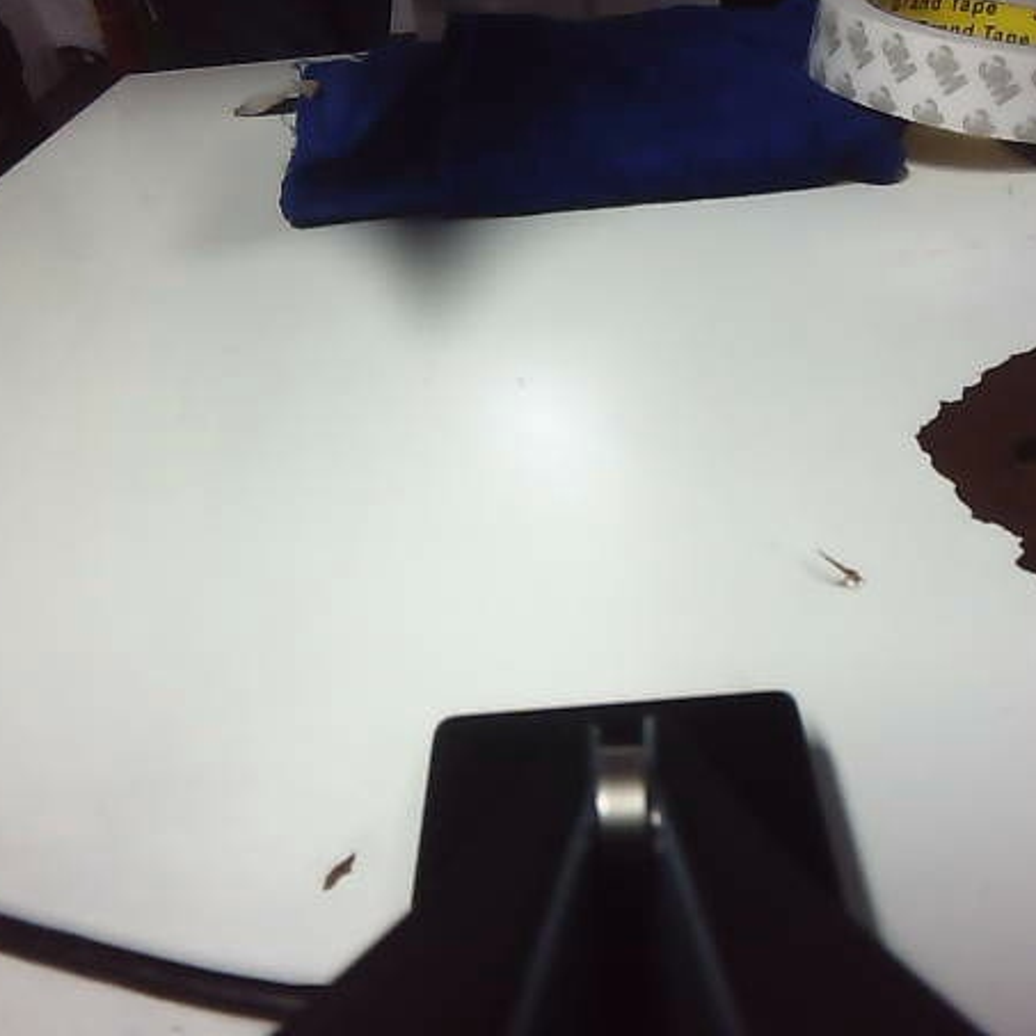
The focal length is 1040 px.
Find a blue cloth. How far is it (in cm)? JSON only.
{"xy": [524, 115], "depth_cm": 34.4}
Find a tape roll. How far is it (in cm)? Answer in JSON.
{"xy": [982, 65], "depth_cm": 30.8}
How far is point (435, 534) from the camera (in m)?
0.20
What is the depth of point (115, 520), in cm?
21.3
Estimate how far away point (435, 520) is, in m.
0.21
